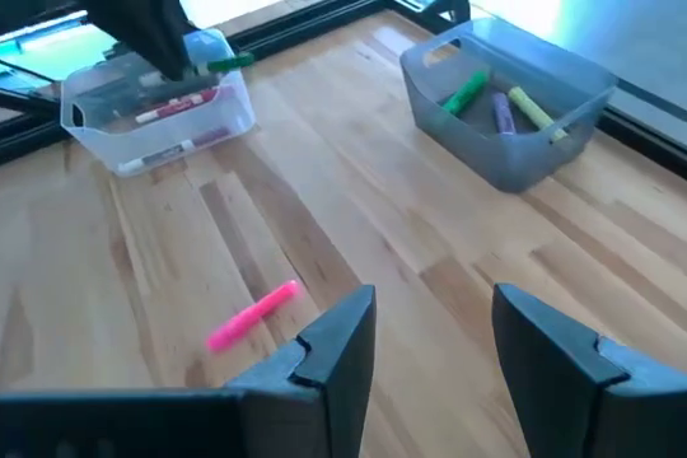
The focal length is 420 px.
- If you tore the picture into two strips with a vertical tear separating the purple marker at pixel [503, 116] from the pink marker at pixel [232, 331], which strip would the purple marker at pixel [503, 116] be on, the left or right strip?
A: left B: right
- B
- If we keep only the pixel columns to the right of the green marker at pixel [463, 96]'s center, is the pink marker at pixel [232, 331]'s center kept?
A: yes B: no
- B
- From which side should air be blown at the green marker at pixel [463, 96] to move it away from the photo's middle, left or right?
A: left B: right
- A
